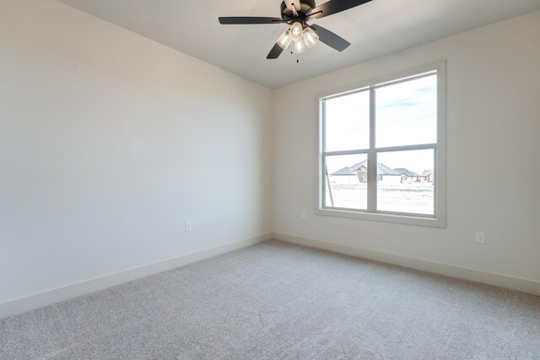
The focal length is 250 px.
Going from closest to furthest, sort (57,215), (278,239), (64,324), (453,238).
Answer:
(64,324), (57,215), (453,238), (278,239)

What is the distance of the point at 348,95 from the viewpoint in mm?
3674

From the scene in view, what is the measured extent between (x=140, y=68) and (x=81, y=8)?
2.15 feet

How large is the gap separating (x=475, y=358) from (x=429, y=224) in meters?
1.61

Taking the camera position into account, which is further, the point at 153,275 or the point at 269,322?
the point at 153,275

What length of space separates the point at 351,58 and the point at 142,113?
266 cm

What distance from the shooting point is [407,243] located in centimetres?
307

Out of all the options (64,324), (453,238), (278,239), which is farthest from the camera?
(278,239)

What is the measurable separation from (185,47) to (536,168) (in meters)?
3.87

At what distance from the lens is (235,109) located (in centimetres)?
385

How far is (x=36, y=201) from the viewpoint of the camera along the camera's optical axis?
6.99 ft

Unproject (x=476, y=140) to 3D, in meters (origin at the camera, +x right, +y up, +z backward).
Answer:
(2.17, 0.41, -2.65)

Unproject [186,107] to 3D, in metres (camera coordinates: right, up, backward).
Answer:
(-1.06, 0.92, -3.21)

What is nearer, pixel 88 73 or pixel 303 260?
pixel 88 73

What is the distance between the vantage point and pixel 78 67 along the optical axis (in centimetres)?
235

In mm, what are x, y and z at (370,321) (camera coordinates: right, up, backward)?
(770, -1079, -1924)

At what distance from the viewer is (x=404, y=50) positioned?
10.1ft

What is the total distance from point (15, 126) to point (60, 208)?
2.43 feet

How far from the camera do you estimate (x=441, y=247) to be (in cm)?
285

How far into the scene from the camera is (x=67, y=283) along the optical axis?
7.47 ft

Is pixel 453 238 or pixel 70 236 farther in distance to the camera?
pixel 453 238

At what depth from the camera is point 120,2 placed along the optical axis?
2238mm

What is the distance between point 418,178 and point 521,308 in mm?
1485
